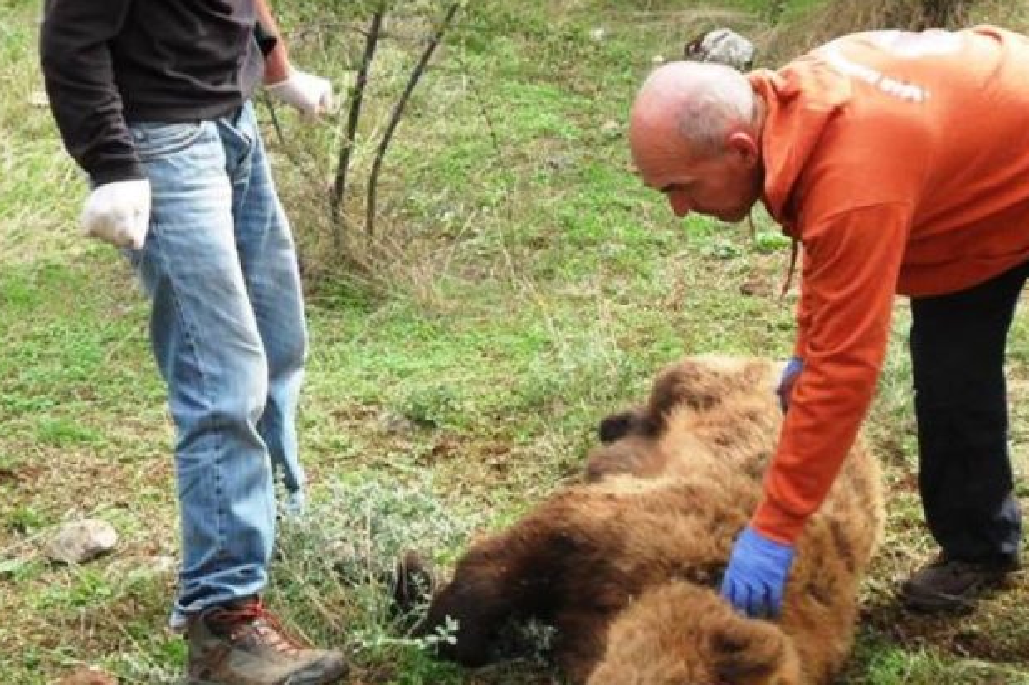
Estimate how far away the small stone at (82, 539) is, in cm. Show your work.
Opposite edges: (45, 549), (117, 533)
Physical size ≈ 22.7 cm
Size in pixels = √((117 - 45)² + (549 - 533)²) = 74 px
Focal length ≈ 1450 px
Depth = focal length × physical size / size in pixels = 1450 × 22.7 / 74 = 444.8 cm
